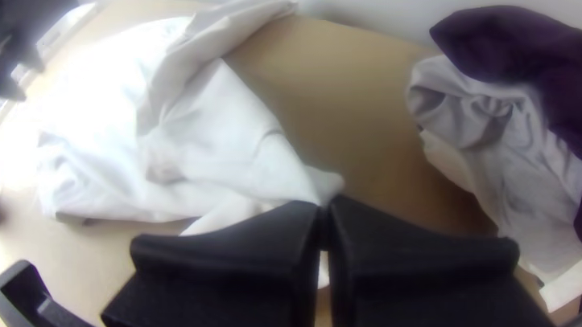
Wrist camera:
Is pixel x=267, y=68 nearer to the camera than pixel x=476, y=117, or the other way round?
pixel x=476, y=117
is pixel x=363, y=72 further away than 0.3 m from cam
yes
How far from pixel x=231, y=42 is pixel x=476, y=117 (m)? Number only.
0.351
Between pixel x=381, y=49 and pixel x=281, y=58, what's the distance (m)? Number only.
0.159
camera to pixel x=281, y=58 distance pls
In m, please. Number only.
0.396
